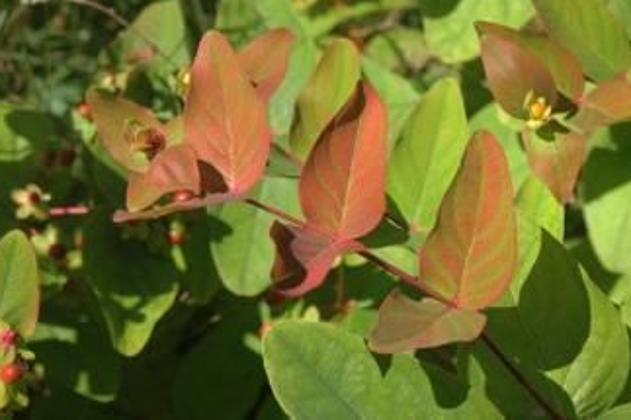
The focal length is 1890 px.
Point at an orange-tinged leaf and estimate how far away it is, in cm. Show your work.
Location: (473, 231)
Endpoints: (460, 307), (489, 133)
Span in the image = sqrt((489 - 460)^2 + (307 - 133)^2) = 176 px
Physical span: about 5.6 cm
Distance = focal length * physical span / span in the image = 1890 * 5.6 / 176 = 60.1 cm
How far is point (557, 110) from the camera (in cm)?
71.8
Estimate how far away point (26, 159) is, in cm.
83.8
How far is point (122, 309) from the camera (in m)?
0.785
